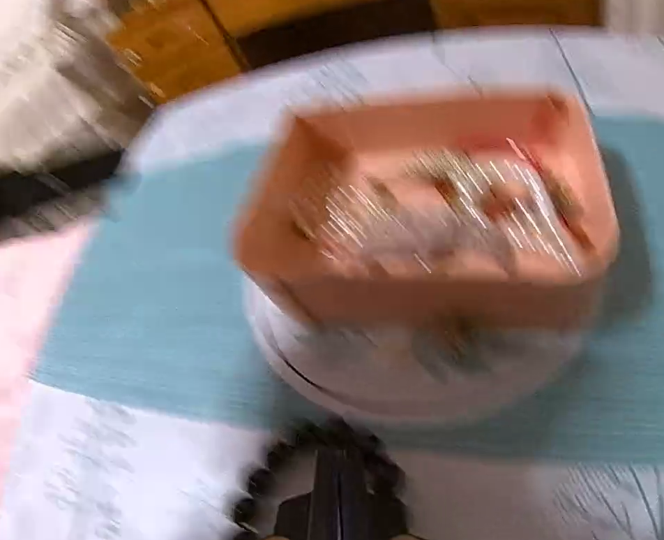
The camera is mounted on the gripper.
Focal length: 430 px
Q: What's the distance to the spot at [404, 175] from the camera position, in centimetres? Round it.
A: about 27 centimetres
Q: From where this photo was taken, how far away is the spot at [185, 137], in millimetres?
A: about 428 millimetres
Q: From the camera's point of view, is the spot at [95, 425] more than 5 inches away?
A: yes
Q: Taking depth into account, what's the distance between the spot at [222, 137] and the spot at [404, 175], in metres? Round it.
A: about 0.21 metres
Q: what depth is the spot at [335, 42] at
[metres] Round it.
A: about 0.91 metres
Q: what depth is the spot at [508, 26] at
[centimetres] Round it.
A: about 76 centimetres
